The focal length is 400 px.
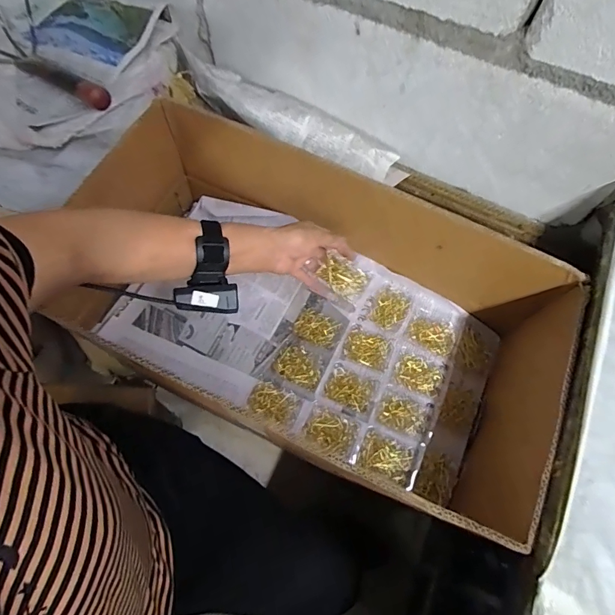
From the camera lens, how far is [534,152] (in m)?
0.521

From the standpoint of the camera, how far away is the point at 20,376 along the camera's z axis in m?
0.257

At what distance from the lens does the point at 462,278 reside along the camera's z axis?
1.951 ft

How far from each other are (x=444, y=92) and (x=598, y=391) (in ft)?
1.270

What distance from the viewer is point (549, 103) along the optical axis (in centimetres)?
45.5

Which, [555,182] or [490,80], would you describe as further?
[555,182]

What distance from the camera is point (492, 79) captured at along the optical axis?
18.18 inches

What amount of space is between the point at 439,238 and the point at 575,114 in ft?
0.644

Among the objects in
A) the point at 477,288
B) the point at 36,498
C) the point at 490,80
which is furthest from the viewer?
the point at 477,288

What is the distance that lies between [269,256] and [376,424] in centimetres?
29.2

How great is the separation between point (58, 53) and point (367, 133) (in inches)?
17.74

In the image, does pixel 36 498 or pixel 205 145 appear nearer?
pixel 36 498

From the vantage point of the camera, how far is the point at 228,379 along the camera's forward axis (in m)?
0.587

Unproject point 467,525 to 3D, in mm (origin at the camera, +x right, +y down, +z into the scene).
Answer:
(148, 201, 370)

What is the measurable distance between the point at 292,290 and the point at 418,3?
0.398m

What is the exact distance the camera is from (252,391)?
580mm

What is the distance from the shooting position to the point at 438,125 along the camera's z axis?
0.553 metres

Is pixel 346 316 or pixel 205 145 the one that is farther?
pixel 346 316

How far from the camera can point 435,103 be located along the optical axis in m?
0.522

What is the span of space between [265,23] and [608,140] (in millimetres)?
452

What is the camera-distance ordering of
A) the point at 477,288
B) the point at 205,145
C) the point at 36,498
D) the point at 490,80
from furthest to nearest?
the point at 477,288, the point at 205,145, the point at 490,80, the point at 36,498

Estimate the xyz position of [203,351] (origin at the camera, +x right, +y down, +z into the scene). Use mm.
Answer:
(-154, 66, 597)

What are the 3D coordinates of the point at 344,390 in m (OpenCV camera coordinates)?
(0.054, 0.121, 0.588)
